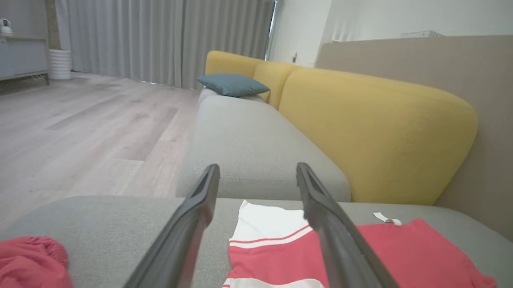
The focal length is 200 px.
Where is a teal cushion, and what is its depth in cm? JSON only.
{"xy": [234, 85], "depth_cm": 155.8}
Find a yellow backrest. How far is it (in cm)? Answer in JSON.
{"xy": [392, 128], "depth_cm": 58.3}
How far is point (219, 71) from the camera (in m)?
2.585
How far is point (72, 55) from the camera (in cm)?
284.9
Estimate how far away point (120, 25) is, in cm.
282.6
